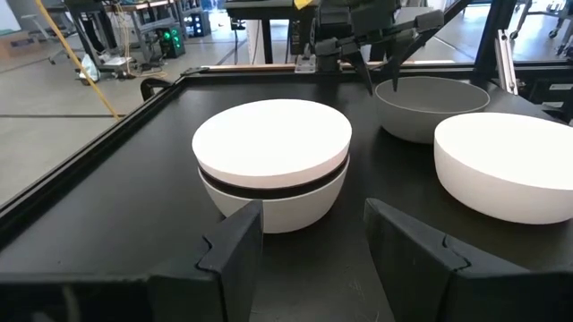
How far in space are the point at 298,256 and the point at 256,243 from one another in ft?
0.637

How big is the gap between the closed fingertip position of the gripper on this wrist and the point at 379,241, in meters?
0.026

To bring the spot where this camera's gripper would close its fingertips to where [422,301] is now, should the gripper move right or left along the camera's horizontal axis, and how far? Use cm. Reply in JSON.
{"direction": "right", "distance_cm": 2.2}

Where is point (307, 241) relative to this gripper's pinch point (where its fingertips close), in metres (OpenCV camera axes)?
(0.008, 0.058, 0.178)

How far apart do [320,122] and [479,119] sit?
0.214 m

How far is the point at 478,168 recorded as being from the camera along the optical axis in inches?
10.64

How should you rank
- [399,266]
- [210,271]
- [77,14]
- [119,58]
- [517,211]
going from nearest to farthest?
[210,271] < [399,266] < [517,211] < [77,14] < [119,58]

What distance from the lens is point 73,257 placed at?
0.286m

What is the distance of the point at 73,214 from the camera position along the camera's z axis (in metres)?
0.339

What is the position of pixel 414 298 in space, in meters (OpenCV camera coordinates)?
(0.032, 0.034, 0.072)

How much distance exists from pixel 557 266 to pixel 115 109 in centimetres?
354.3

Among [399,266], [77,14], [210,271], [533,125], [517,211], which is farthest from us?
[77,14]

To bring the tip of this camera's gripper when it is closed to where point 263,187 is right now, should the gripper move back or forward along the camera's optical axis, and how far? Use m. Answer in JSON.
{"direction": "forward", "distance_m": 0.129}

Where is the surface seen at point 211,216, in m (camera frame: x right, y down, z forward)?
(-0.087, 0.059, 0.325)

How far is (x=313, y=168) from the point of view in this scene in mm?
243

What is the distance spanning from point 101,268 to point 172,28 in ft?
18.269

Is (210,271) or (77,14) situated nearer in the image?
(210,271)

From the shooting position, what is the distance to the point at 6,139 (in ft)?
8.387

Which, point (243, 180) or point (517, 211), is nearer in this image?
point (243, 180)

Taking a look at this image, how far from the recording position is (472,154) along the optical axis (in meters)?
0.369

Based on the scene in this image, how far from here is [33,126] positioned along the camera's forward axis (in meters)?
2.780

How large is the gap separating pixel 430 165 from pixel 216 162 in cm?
28.2

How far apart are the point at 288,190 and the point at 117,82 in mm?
4414

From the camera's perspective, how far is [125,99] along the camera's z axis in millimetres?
3305

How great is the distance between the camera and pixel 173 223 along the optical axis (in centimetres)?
31.9

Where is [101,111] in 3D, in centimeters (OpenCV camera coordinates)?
(-197.1, -55.3, 302.3)

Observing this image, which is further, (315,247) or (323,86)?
(323,86)
